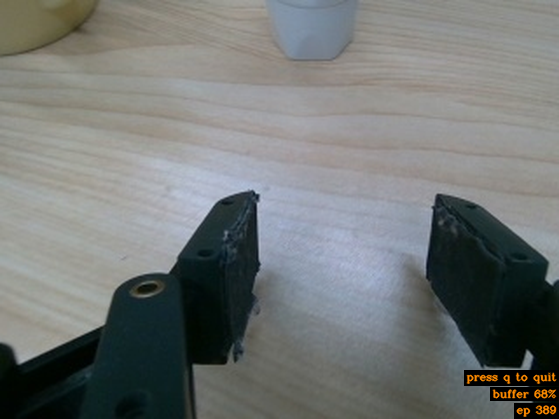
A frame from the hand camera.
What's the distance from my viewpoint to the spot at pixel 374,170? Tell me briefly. It's roughly 5.1 in from the lens.
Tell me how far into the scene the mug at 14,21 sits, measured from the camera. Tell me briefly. Looks like 6.4 in.
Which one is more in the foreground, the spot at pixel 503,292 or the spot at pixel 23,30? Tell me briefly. The spot at pixel 503,292 sits closer.
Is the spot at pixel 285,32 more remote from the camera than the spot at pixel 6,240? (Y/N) Y
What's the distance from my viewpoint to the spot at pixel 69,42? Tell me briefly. The depth is 7.0 in.
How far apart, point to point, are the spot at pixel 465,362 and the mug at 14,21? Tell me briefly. 8.1 in
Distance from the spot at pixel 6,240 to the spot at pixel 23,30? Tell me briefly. It's about 3.7 in.
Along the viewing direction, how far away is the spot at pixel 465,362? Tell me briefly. The depth is 3.8 in.
